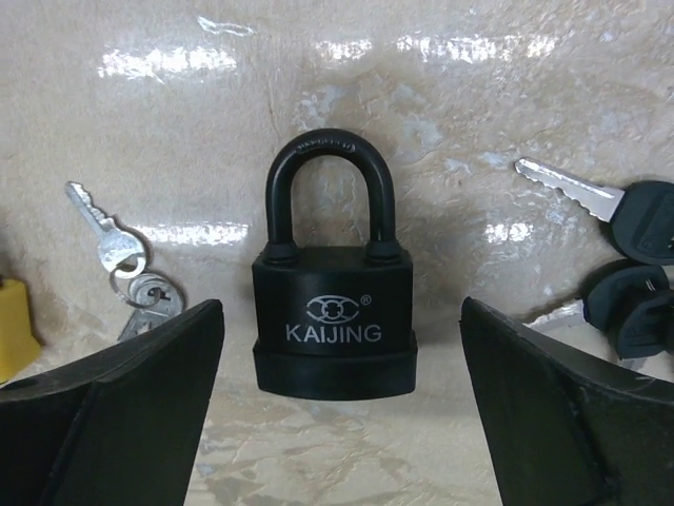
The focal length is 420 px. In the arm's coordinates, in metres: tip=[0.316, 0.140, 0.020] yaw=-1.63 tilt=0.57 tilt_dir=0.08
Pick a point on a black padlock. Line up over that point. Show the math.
Black padlock: pixel (333, 305)
Spot straight below the gripper: (341, 309)
Gap right in the picture: about -0.001 m
Gap up in the picture: about 0.009 m
Picture right, in the arm's axes = (cos(yaw), sin(yaw)) = (cos(-1.63), sin(-1.63)) = (-0.059, -0.998)
Picture up, in the arm's axes = (-sin(yaw), cos(yaw)) = (0.998, -0.059)
Move = gap right * picture right + gap up * picture up = -0.001 * (-0.059, -0.998) + 0.009 * (0.998, -0.059) = (0.009, 0.000) m
Target = tip + move = (0.316, 0.140) + (0.009, 0.000) = (0.325, 0.140) m
Distance to move = sqrt(0.009^2 + 0.000^2) = 0.009 m
Lined up before the move (within 0.02 m)? 0.009 < 0.02, so yes
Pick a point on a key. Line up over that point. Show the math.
Key: pixel (120, 247)
Spot straight below the gripper: (341, 309)
Gap right in the picture: about -0.085 m
Gap up in the picture: about 0.019 m
Picture right, in the arm's axes = (cos(yaw), sin(yaw)) = (cos(-1.63), sin(-1.63)) = (-0.059, -0.998)
Picture up, in the arm's axes = (-sin(yaw), cos(yaw)) = (0.998, -0.059)
Move = gap right * picture right + gap up * picture up = -0.085 * (-0.059, -0.998) + 0.019 * (0.998, -0.059) = (0.024, 0.084) m
Target = tip + move = (0.316, 0.140) + (0.024, 0.084) = (0.340, 0.224) m
Distance to move = sqrt(0.024^2 + 0.084^2) = 0.087 m
Lined up before the move (within 0.02 m)? 0.087 >= 0.02, so no
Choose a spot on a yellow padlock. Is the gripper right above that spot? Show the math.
Yellow padlock: pixel (19, 348)
Spot straight below the gripper: (341, 309)
Gap right in the picture: about -0.128 m
Gap up in the picture: about -0.021 m
Picture right, in the arm's axes = (cos(yaw), sin(yaw)) = (cos(-1.63), sin(-1.63)) = (-0.059, -0.998)
Picture up, in the arm's axes = (-sin(yaw), cos(yaw)) = (0.998, -0.059)
Move = gap right * picture right + gap up * picture up = -0.128 * (-0.059, -0.998) + (-0.021) * (0.998, -0.059) = (-0.013, 0.129) m
Target = tip + move = (0.316, 0.140) + (-0.013, 0.129) = (0.303, 0.269) m
Distance to move = sqrt((-0.013)^2 + 0.129^2) = 0.130 m
Lined up (within 0.02 m)? 0.130 >= 0.02, so no
